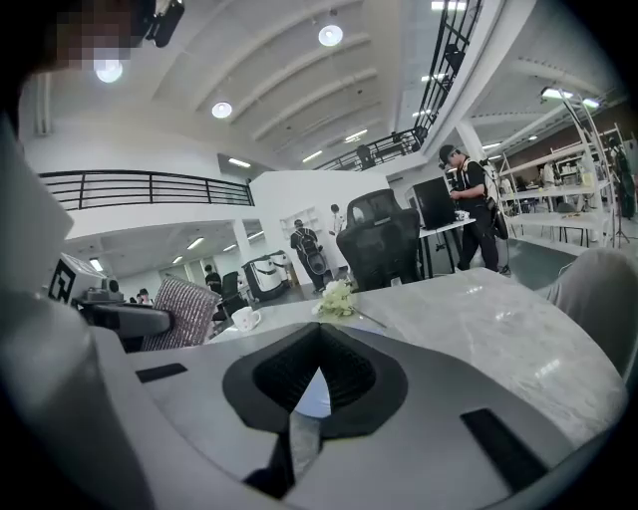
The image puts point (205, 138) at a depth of 3.2m.
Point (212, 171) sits 3.5m from the camera.
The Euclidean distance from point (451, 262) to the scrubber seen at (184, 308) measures 2.3m.
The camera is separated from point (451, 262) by 1.6m.
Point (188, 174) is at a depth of 2.9m.
